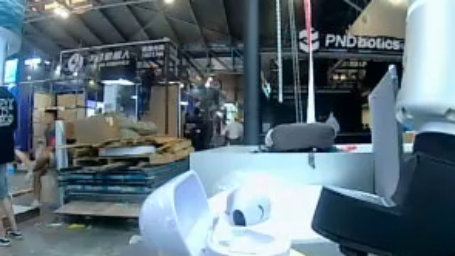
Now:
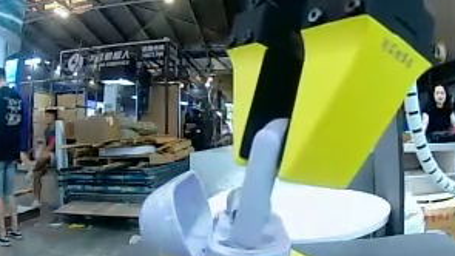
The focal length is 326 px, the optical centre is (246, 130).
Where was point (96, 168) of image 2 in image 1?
[96, 168]
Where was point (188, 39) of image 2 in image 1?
[188, 39]
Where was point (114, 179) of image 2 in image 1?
[114, 179]
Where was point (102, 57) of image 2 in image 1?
[102, 57]
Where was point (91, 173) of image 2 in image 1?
[91, 173]
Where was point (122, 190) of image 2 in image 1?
[122, 190]
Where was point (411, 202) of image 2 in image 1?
hidden
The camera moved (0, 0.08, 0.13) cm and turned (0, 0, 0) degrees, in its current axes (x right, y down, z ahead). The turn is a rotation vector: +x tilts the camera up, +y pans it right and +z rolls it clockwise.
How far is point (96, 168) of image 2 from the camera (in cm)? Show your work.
In image 1: (96, 168)
Lens distortion: too large to triangulate
Estimated depth ≈ 290.6 cm
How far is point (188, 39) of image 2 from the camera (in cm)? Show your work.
In image 1: (188, 39)
Lens distortion: small
Corrected for the turn = (188, 39) rotated by (0, 0, 0) degrees = (188, 39)
Parallax in x = 188 - 188 = 0 px, too small to triangulate
Estimated depth ≈ 568.9 cm
